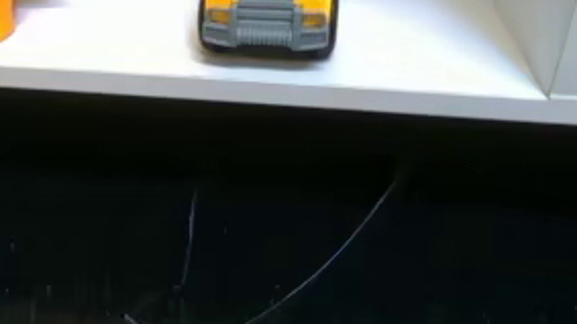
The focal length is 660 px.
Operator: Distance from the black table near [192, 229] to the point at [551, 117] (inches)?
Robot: 7.1 in
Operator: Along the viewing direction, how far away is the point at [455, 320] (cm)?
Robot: 30.6 cm
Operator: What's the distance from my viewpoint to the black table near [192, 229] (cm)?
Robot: 34.7 cm
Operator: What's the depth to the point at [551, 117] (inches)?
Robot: 11.9 in
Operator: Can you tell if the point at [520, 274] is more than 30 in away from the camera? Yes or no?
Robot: No
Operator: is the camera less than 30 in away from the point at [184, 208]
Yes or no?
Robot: Yes
